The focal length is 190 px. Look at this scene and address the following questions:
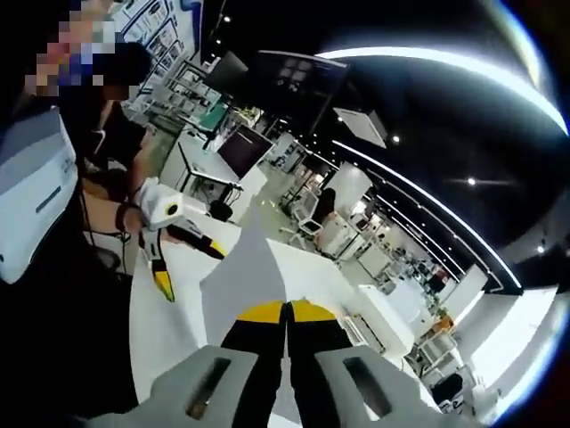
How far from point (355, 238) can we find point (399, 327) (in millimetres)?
3375

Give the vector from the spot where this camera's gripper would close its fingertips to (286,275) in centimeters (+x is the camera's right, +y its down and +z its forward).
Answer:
(-0.9, 19.2, 62.6)

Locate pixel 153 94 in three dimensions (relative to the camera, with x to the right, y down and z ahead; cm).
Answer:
(-289.0, -265.7, 267.8)

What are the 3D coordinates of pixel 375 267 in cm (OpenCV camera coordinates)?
(281.7, 159.2, 527.2)

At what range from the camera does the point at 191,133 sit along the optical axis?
5.558 ft

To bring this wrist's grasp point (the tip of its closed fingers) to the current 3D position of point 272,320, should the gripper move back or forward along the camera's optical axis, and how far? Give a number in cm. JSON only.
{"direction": "back", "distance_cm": 4.6}

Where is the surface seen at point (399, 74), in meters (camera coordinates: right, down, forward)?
(1.447, -1.806, 1.531)

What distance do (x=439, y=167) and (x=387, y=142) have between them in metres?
1.17

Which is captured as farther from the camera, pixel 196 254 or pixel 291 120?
pixel 291 120

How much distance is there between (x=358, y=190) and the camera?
5.92 metres

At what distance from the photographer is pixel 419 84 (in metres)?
1.41

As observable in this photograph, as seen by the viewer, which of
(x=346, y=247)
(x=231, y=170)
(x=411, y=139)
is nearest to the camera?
(x=231, y=170)

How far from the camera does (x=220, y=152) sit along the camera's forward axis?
98.7 centimetres

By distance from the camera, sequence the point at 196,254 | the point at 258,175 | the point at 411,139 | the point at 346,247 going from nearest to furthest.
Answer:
the point at 196,254, the point at 258,175, the point at 411,139, the point at 346,247

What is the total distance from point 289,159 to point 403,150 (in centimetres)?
311.0

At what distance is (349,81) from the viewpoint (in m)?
2.44

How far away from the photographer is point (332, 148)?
5.48 meters

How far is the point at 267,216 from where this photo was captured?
3902mm

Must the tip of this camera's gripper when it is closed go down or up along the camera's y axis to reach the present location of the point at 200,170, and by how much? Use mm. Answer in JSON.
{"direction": "up", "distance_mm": 238}

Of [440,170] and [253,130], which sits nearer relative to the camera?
[253,130]

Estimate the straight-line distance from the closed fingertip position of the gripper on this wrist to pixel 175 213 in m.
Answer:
0.26

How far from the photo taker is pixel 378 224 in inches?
216.59

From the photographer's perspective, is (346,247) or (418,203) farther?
(418,203)

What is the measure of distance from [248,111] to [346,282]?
10.951ft

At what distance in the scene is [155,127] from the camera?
321.6 cm

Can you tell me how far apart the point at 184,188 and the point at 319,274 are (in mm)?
1451

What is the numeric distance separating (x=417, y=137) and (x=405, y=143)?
1.462ft
